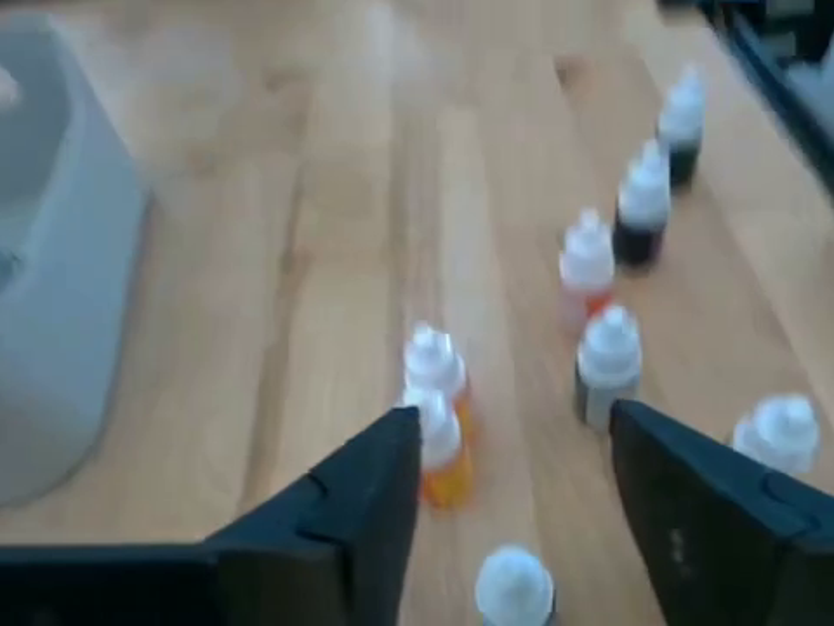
Suppose you drive the end effector forward by 1 centimetre. Would you still come up short of the orange bottle at (440, 447)?
[A] No
[B] Yes
B
sideways offset the white cap at (511, 583) vs gripper
Right: 0.1 centimetres.
pointing line of jaws within 2 centimetres of the orange bottle at (440, 447)
[A] No
[B] Yes
A
Estimate how far from the lens the white cap at (511, 583) is.
[A] 32.2 centimetres
[B] 53.0 centimetres
[C] 11.9 centimetres
[D] 19.5 centimetres
C
